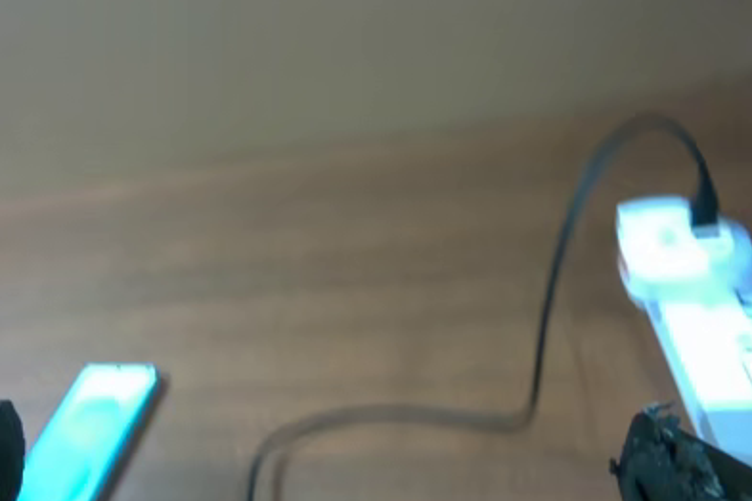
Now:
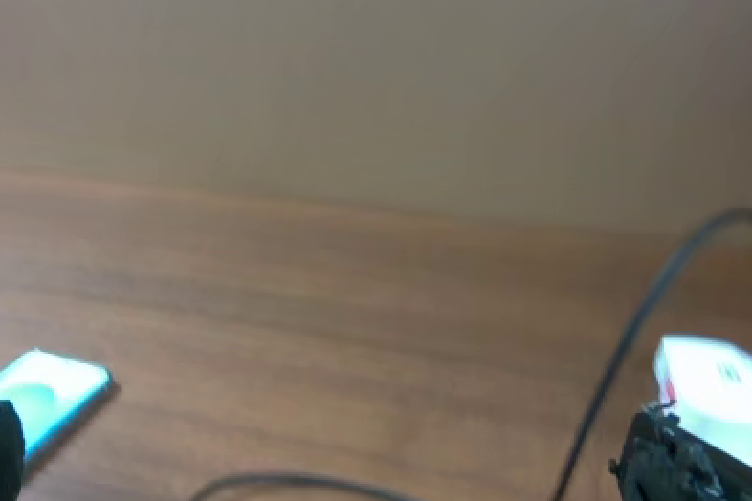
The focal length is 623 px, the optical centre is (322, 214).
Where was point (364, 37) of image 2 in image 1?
out of view
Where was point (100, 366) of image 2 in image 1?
[147, 364]
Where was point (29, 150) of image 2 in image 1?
[18, 176]
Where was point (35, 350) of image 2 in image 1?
[89, 367]
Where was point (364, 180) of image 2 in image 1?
[330, 121]
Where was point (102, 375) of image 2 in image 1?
[151, 372]
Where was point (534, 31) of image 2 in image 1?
out of view
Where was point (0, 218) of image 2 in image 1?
[16, 251]
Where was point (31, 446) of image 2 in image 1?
[115, 449]
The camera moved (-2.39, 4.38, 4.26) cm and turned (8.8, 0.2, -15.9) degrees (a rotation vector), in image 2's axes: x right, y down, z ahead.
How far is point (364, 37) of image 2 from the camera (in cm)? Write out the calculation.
Match in image 1: out of view, so can't triangulate
Depth by eye ≈ 58.6 cm
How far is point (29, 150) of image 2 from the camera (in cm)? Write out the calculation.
Match in image 1: (18, 176)
Lens distortion: small
Corrected for the turn = (18, 176) rotated by (-8.8, -0.2, 15.9) degrees = (26, 189)
Disparity in y = 189 - 150 = 39 px
Pixels from centre = 189 - 214 = -25 px
Depth = (focal length × move down - pixels from centre × move ahead) / disparity = (623 × 4.38 - (-25) × 4.26) / 39 = (2728.74 - (-106.5)) / 39 = 2835.24 / 39 = 72.7 cm
